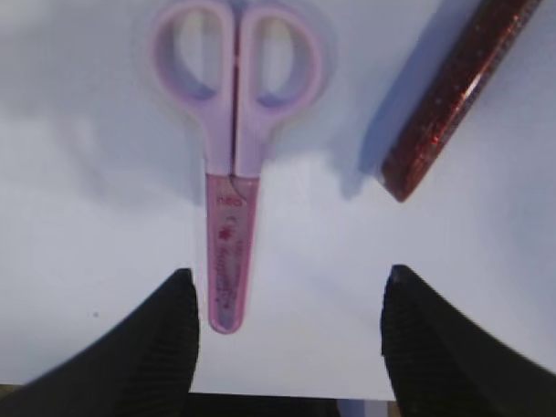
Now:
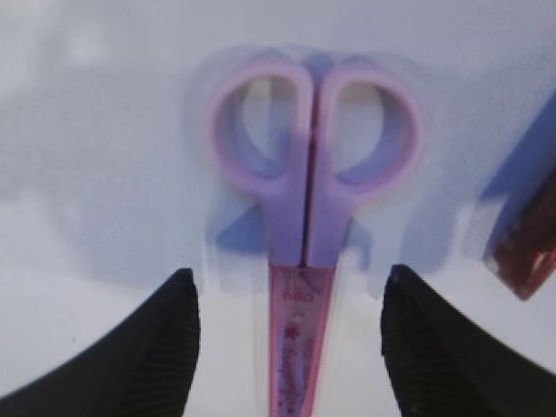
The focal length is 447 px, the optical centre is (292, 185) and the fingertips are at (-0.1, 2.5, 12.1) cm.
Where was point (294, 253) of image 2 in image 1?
[225, 164]
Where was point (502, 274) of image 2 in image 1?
[387, 184]
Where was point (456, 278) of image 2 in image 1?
[354, 191]
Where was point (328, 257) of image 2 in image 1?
[252, 168]
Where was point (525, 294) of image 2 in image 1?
[402, 196]
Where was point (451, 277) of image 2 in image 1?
[348, 190]
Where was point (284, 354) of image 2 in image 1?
[219, 253]
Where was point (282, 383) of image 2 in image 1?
[218, 280]
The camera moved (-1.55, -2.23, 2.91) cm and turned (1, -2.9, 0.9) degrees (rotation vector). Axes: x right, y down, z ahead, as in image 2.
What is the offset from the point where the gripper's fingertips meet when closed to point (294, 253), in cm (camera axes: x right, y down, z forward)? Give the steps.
Same point in image 1: (225, 164)
Lens distortion: small
Without the rotation = (225, 164) rotated by (-1, 2.9, -0.9) degrees = (248, 173)
Parallax in y = 173 − 253 = -80 px
Pixels from centre = 173 − 185 = -12 px
Depth = (focal length × move down − pixels from centre × move ahead) / parallax = (447 × (-2.23) − (-12) × 2.91) / (-80) = (-996.81 − (-34.92)) / (-80) = -961.89 / (-80) = 12.0 cm
Right of the camera = (x − centre x) × depth / focal length = (294 − 292) × 12.0 / 447 = 0.1 cm
Down from the camera = (y − centre y) × depth / focal length = (253 − 185) × 12.0 / 447 = 1.8 cm
From the fingertips = (right, down, depth) − fingertips = (0.1, 1.8, 12.0) − (-0.1, 2.5, 12.1) = (0.2, -0.7, -0.1) cm
Is that point where the fingertips would close? yes
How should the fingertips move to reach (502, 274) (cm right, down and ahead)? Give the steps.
Same point in image 1: (387, 184)
Lens distortion: small
Without the rotation = (387, 184) rotated by (-1, 2.9, -0.9) degrees = (411, 190)
Parallax in x = 411 − 502 = -91 px
Pixels from centre = 411 − 292 = 119 px
Depth = (focal length × move right − pixels from centre × move ahead) / parallax = (447 × (-1.55) − 119 × 2.91) / (-91) = (-692.85 − 346.29) / (-91) = -1039.14 / (-91) = 11.4 cm
Right of the camera = (x − centre x) × depth / focal length = (502 − 292) × 11.4 / 447 = 5.4 cm
Down from the camera = (y − centre y) × depth / focal length = (274 − 185) × 11.4 / 447 = 2.3 cm
From the fingertips = (right, down, depth) − fingertips = (5.4, 2.3, 11.4) − (-0.1, 2.5, 12.1) = (5.5, -0.2, -0.7) cm
Is that point where the fingertips would close? no
